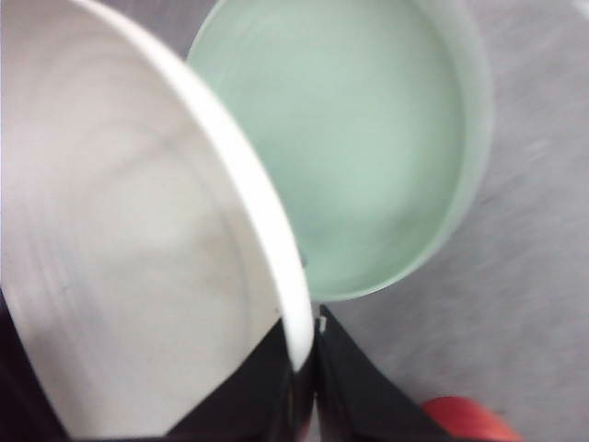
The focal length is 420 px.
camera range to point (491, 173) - 0.42 m
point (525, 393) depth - 0.34 m
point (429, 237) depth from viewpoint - 0.24 m
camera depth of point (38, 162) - 0.18 m
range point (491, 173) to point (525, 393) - 0.20 m
